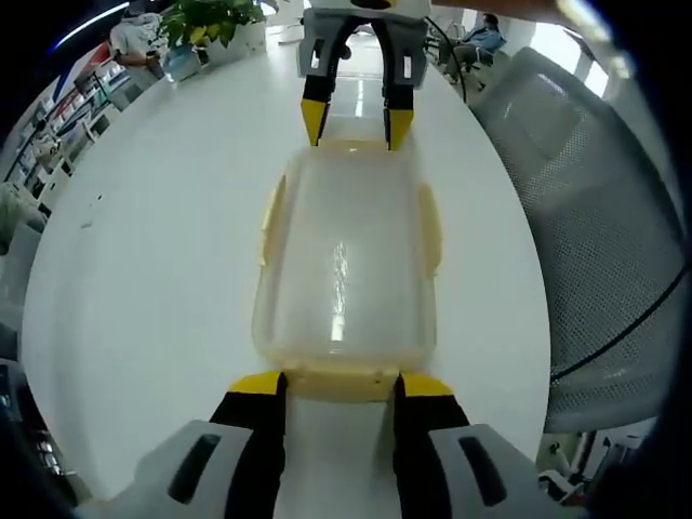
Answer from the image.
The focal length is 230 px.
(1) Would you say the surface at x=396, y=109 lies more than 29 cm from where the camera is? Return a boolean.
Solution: False
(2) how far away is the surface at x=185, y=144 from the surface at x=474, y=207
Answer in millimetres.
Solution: Roughly 353 mm.
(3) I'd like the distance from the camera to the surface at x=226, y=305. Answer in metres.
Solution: Roughly 0.141 m.
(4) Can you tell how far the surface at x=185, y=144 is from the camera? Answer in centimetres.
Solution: It's about 22.2 cm away.
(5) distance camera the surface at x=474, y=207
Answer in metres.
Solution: Its depth is about 0.172 m.
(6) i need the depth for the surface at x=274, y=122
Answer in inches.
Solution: The camera is 8.7 in from the surface at x=274, y=122.
